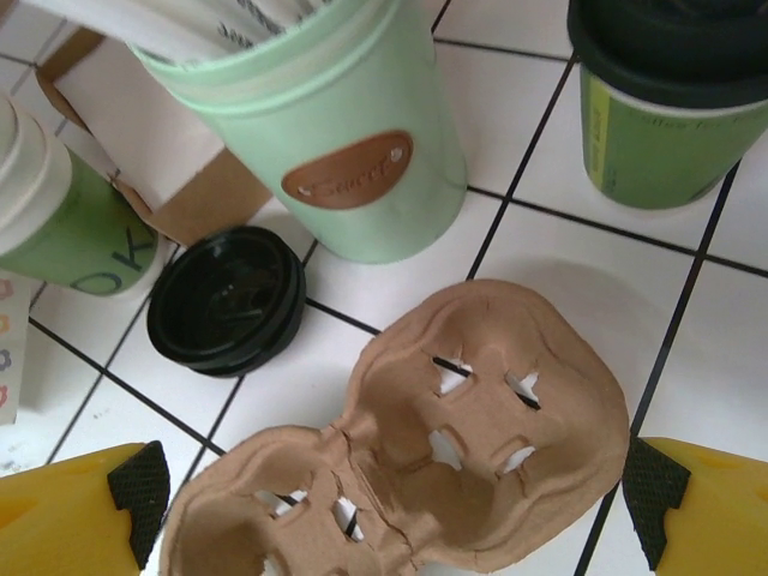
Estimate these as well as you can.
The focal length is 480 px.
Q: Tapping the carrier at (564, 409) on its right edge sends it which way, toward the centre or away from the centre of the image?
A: toward the centre
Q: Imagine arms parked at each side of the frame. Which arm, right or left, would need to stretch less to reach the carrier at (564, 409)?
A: right
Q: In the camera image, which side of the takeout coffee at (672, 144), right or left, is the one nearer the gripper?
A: left
